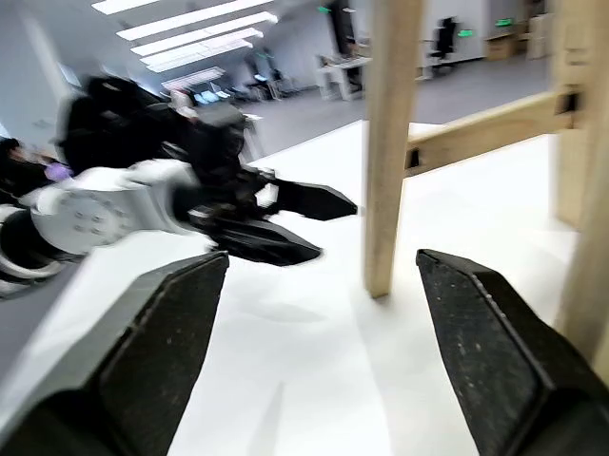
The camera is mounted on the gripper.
The actual distance between the crossbar at (485, 128) and pixel (174, 377) is close to 21.1 centimeters.
The actual distance between pixel (465, 150) and pixel (402, 397) is close to 16.0 centimeters.
The actual distance between pixel (38, 358) and pixel (126, 196) is close to 23.3 centimeters.
